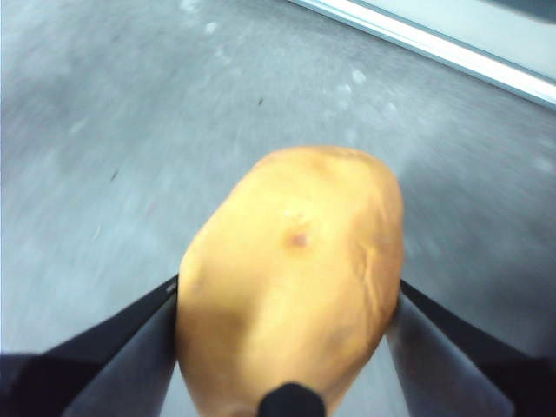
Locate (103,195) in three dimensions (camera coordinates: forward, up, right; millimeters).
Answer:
(296, 8, -136)

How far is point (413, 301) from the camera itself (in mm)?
108

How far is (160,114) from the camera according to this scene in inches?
11.85

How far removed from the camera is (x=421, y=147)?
0.801 feet

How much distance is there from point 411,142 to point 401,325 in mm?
162

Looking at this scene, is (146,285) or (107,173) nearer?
(146,285)

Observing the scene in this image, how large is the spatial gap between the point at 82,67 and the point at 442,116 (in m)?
0.29

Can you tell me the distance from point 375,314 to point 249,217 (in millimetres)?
38

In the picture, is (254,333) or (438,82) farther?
(438,82)

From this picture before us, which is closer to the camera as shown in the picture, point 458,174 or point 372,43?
point 458,174

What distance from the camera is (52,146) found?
12.60 inches

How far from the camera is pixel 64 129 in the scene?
1.055ft

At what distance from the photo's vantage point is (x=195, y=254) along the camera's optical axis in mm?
101

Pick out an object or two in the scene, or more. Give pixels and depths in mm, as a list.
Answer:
- potato [295, 278]: 87 mm
- table [131, 130]: 304 mm

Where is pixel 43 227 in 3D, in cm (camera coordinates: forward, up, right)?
(30.2, -1.5, -18.6)

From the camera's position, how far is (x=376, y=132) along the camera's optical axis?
0.25 meters

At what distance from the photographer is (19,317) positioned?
0.29 m
